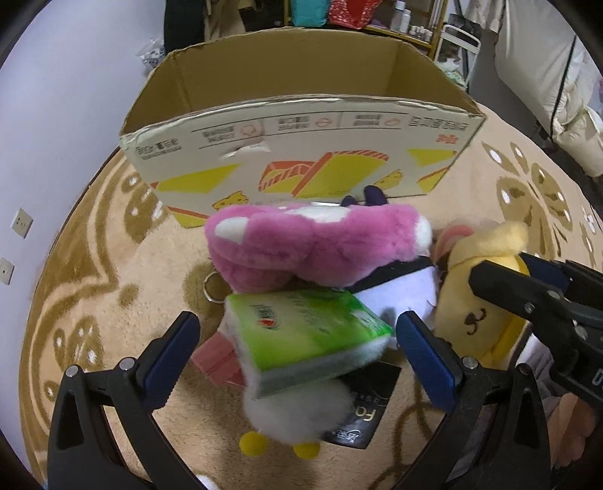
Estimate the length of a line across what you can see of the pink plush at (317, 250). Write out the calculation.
Actual size ≈ 3.9 cm
Edge pixels: (316, 205), (318, 284)
Size in the image = √((318 − 316)² + (284 − 205)²) = 79 px
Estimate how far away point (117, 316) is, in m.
0.146
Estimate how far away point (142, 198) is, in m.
0.209
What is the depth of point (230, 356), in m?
0.118
